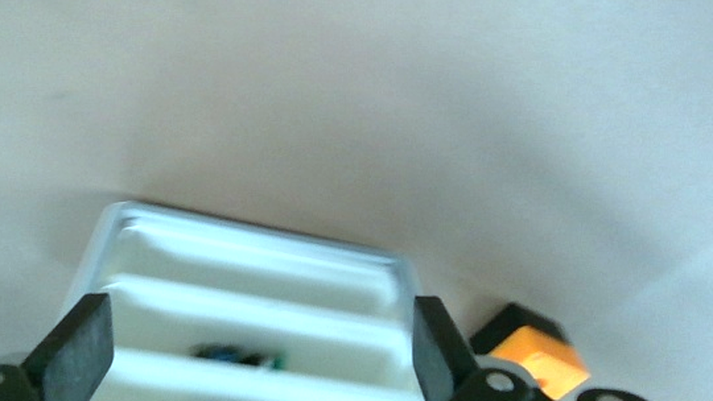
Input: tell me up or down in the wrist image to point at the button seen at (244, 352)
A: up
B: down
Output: B
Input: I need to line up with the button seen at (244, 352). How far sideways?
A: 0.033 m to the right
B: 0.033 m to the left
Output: B
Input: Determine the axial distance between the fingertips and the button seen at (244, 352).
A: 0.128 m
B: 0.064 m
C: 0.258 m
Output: C
